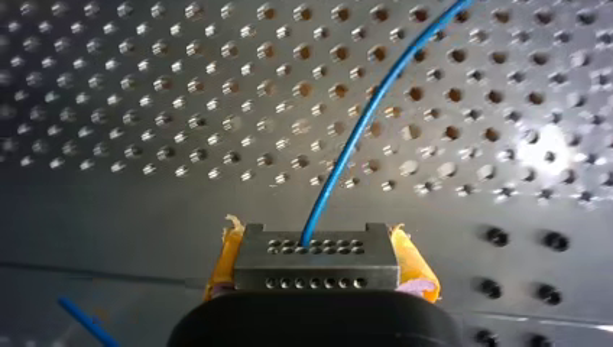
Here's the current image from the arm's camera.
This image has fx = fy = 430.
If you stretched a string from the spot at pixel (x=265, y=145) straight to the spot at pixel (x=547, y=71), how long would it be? about 15.1 cm
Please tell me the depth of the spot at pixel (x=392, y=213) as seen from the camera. about 24.2 cm
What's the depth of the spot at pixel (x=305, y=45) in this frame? about 23.4 cm
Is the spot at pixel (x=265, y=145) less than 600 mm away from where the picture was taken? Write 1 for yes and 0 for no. 1
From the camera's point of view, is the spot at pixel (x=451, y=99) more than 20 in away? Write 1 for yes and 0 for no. 0
